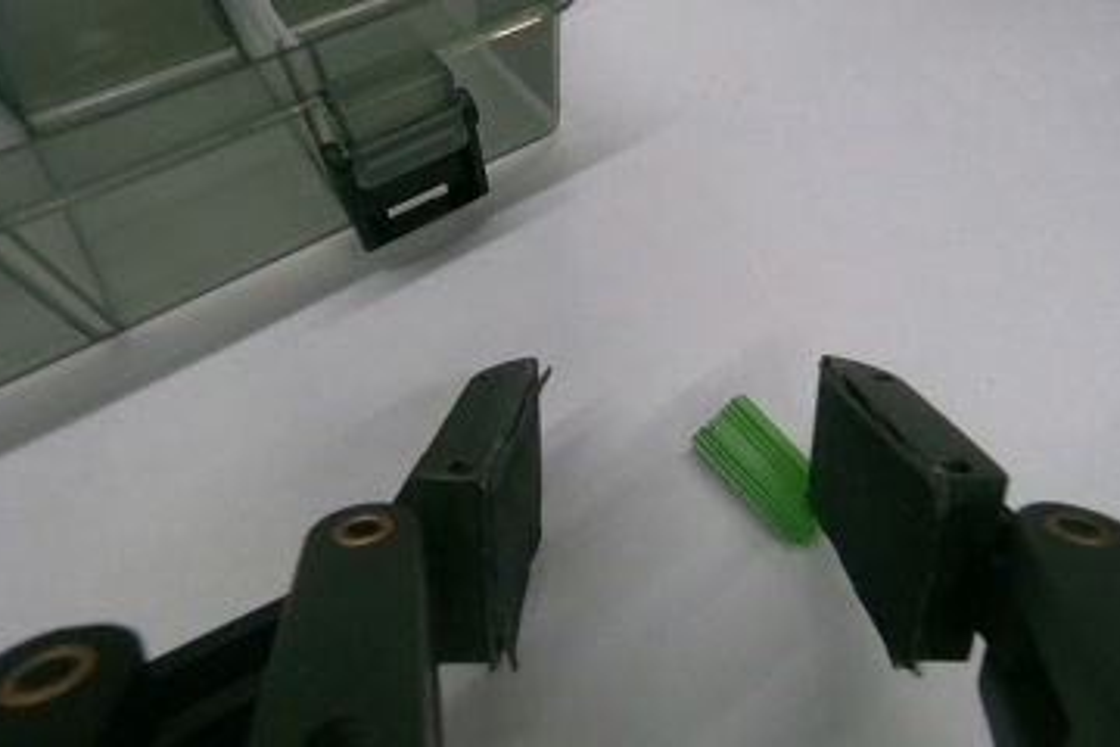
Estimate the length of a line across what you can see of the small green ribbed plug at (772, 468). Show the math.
Actual size ≈ 1.2 cm
Edges: (744, 497), (794, 446)
Apparent size = √((794 - 744)² + (497 - 446)²) = 71 px
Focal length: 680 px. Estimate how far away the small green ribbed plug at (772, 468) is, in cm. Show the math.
Distance = focal length · actual size / apparent size = 680 · 1.2 / 71 = 11.5 cm
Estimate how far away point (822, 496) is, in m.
0.092
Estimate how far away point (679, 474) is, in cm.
11.6
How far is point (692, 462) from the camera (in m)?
0.117
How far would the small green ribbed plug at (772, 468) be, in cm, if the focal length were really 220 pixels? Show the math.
Distance = focal length · actual size / apparent size = 220 · 1.2 / 71 = 3.7 cm
